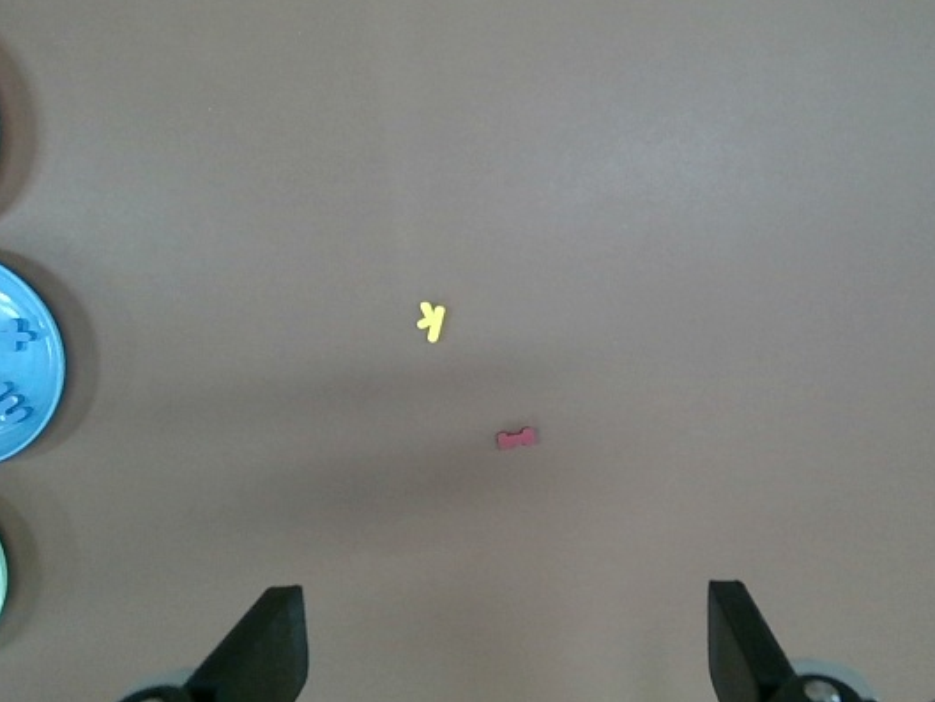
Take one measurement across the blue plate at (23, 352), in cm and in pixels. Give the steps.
Real size ≈ 15.0 cm
Opposite edges: (23, 282), (23, 448)
Apparent size = 448 − 282 = 166 px
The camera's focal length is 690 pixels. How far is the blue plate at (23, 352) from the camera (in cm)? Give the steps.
Depth = focal length × real size / apparent size = 690 × 15.0 / 166 = 62.3 cm
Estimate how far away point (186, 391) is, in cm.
63.1
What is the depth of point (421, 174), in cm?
60.4
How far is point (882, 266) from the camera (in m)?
0.617
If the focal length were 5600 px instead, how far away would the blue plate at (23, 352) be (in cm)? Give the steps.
Depth = focal length × real size / apparent size = 5600 × 15.0 / 166 = 506.0 cm
